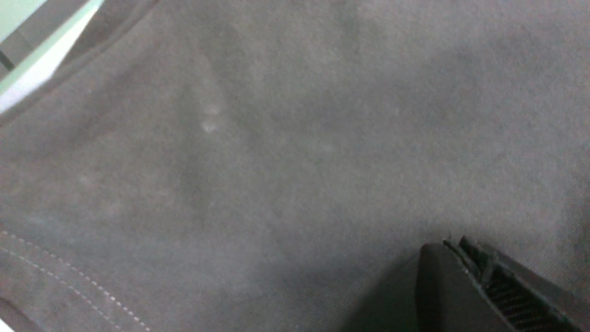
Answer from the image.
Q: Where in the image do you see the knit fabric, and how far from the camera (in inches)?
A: 276,162, 5.8 inches
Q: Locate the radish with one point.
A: Not in frame
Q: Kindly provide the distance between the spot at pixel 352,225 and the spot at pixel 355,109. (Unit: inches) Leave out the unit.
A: 1.6
